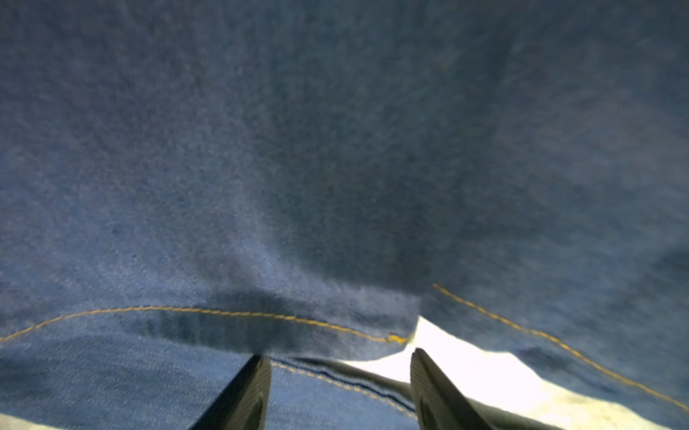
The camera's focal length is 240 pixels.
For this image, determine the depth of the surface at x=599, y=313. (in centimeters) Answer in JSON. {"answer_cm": 7.8}
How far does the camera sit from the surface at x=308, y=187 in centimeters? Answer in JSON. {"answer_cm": 6.8}
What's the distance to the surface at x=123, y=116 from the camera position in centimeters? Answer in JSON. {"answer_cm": 6.0}
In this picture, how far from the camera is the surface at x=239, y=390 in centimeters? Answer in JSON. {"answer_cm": 7.0}
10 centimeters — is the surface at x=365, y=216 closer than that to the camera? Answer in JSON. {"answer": true}
